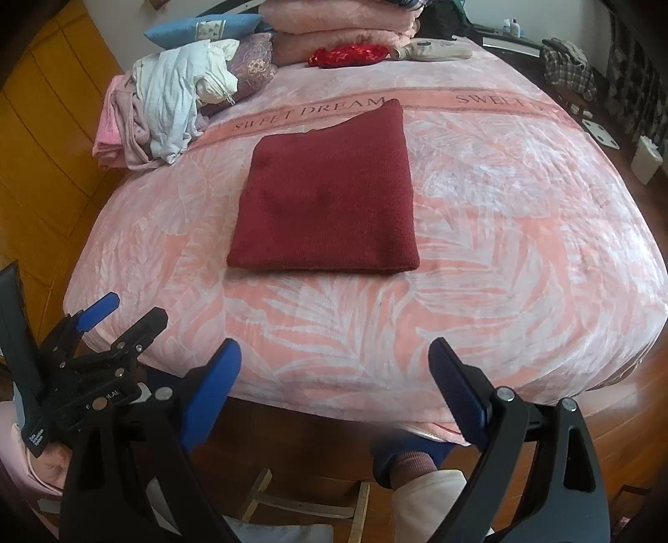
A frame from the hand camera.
Question: Is point x=409, y=337 or point x=319, y=200 the nearer one?
Answer: point x=409, y=337

Question: Is point x=477, y=205 or point x=163, y=278 the nearer one?
Answer: point x=477, y=205

Question: For this image, determine the depth of point x=328, y=235. Roughly is fine.
Answer: 289 millimeters

Question: How far is point x=409, y=337 from point x=328, y=235? Roughly is fine.
Answer: 142 millimeters

Question: At what distance from the camera does point x=326, y=199 appear? Roughly is fine.
Answer: 300 millimeters

